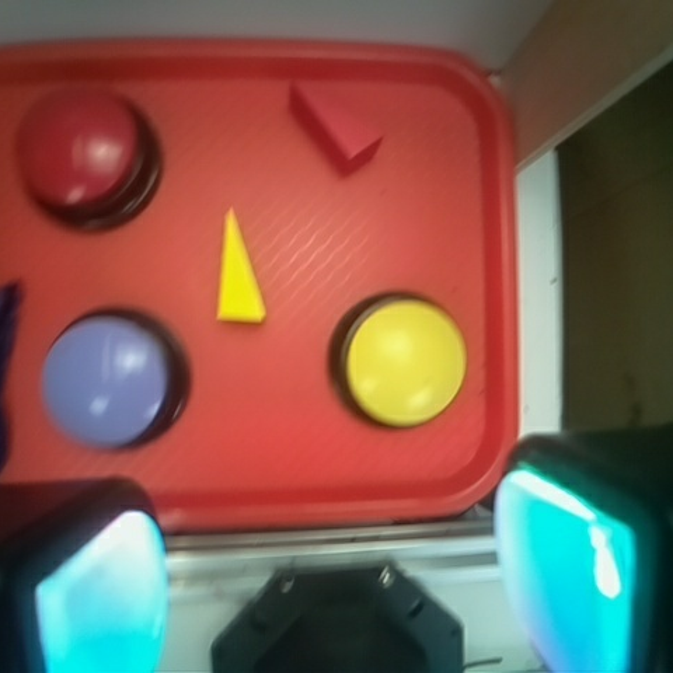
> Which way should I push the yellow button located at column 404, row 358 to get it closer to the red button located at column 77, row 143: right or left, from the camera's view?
Left.
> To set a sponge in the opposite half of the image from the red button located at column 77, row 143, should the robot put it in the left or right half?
Right.
